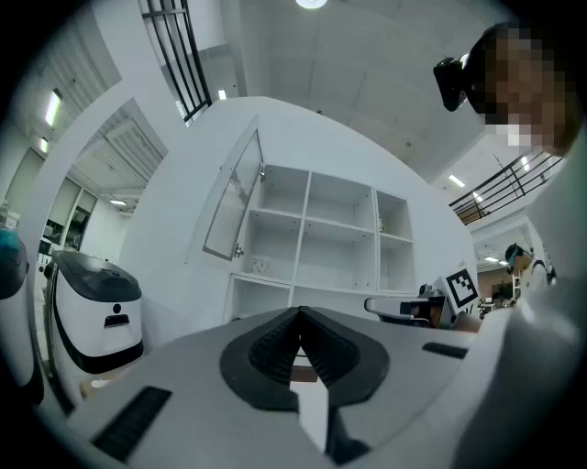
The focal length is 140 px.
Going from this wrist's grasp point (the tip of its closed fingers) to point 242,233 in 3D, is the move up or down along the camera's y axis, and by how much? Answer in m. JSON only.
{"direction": "up", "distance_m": 0.063}

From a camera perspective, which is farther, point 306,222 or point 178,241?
point 178,241

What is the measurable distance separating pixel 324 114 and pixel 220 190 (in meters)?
4.84

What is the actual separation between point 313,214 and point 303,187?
201mm

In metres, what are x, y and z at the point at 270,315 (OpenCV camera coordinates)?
(-0.019, 0.060, 0.094)

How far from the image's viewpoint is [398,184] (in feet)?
3.78

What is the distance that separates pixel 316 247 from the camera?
2.863 feet

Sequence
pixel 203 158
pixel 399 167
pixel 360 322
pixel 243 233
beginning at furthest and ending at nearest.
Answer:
pixel 399 167 → pixel 203 158 → pixel 243 233 → pixel 360 322

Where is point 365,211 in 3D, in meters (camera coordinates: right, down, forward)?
(0.443, -0.153, 0.817)

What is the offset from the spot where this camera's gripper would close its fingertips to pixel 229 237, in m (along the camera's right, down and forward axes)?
(-0.259, -0.044, 0.388)

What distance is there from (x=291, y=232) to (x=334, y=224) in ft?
0.93

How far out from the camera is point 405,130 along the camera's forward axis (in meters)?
2.89

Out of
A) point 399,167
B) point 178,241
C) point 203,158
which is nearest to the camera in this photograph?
point 178,241

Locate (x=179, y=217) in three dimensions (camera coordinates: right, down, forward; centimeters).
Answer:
(-87.9, -13.4, 86.4)

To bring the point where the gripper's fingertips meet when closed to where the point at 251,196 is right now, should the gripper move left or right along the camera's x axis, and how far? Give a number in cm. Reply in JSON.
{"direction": "left", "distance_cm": 22.5}

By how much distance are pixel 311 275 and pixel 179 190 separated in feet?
4.10

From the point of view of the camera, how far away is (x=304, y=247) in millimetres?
867

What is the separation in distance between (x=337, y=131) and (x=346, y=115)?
325.8cm

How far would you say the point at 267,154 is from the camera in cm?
110.5

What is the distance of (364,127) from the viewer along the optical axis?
335.1 cm

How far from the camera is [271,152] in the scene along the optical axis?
3.666ft

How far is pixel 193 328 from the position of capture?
652 mm

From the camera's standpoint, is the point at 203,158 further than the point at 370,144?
No

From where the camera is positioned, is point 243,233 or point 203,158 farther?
point 203,158

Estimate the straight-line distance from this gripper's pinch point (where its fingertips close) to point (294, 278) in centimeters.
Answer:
48.4

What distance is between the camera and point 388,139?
10.936ft

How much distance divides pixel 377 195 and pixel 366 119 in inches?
168.37
